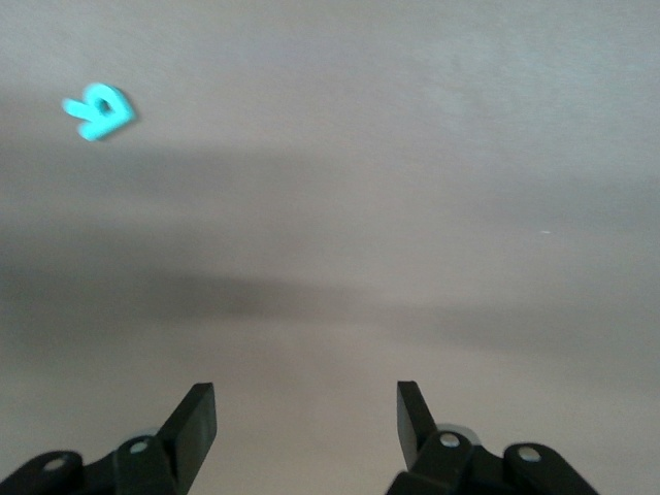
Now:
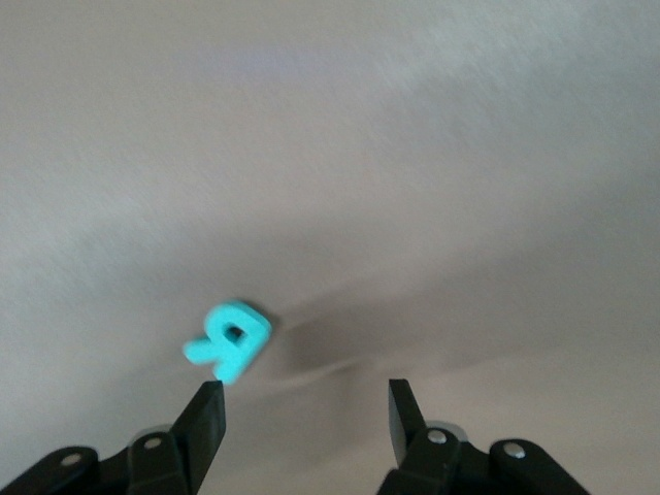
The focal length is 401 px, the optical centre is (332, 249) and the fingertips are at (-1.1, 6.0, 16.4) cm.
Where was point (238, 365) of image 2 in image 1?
[101, 129]
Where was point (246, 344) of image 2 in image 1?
[111, 117]
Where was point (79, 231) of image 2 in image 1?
out of view
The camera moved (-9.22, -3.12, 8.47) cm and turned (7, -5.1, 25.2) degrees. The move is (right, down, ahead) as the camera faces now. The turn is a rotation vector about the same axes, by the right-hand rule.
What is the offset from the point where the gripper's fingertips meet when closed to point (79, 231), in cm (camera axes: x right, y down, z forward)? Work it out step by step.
Match in image 1: out of view, so can't triangulate
Estimated depth ≈ 17.2 cm
Right of the camera ≈ -11.0 cm
Down from the camera ≈ -0.8 cm
From the fingertips = (right, down, depth) − fingertips = (-11.0, -0.8, 17.2) − (-1.1, 6.0, 16.4) = (-9.9, -6.8, 0.8) cm
Would the fingertips close on that exact spot? no
